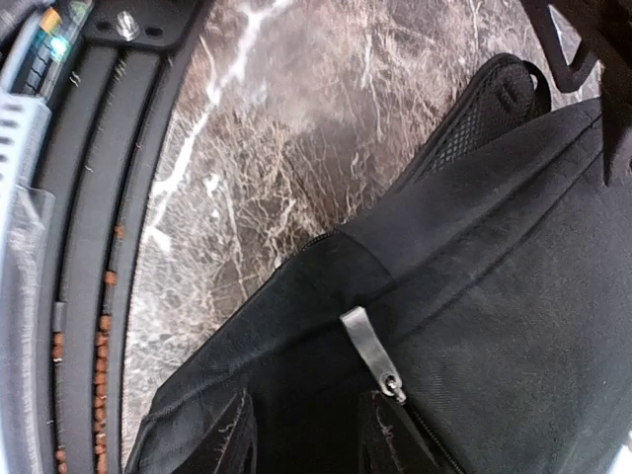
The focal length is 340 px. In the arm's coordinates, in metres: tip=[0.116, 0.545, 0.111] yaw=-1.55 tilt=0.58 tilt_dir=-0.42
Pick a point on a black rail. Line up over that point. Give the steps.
Black rail: pixel (99, 247)
Where the gripper would land: (303, 402)
Error right in the picture ~ -0.093 m
Error up in the picture ~ 0.053 m
Picture right, in the arm's axes = (cos(yaw), sin(yaw)) = (cos(-1.55), sin(-1.55)) = (0.021, -1.000)
Picture up, in the arm's axes = (-sin(yaw), cos(yaw)) = (1.000, 0.021)
Move = error right * picture right + error up * picture up = -0.093 * (0.021, -1.000) + 0.053 * (1.000, 0.021) = (0.051, 0.094) m
Goal = tip + move = (0.116, 0.545) + (0.051, 0.094) = (0.167, 0.639) m
Length of the move = sqrt(0.051**2 + 0.094**2) = 0.107 m
Lined up already (within 0.02 m)? 0.107 >= 0.02, so no
